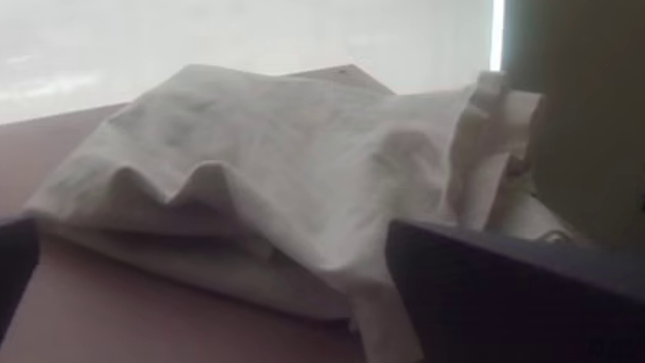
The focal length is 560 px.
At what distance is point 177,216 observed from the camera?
0.993 ft

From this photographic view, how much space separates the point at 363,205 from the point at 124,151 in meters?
0.161

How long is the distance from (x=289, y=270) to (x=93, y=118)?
1.031 ft

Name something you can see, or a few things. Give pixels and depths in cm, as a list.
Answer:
- cloth (247,164): 31.7 cm

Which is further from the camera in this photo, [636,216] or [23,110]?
[636,216]

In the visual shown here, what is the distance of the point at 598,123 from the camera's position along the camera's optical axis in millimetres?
987

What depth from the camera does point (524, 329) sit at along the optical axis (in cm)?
7.2

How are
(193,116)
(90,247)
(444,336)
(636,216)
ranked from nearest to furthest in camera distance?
(444,336) → (90,247) → (193,116) → (636,216)

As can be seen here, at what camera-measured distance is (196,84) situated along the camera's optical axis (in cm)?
41.1

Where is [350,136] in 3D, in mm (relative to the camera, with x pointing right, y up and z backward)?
(16, 25, -322)

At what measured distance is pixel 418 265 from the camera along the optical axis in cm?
10.1

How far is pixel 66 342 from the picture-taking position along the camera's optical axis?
258 mm

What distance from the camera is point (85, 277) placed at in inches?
11.97

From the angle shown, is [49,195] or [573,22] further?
[573,22]

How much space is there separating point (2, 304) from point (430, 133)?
9.84 inches

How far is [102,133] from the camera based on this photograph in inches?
14.32

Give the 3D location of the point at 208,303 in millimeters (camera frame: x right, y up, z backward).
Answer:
(-58, -66, -290)

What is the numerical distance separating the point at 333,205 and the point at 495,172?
88 millimetres
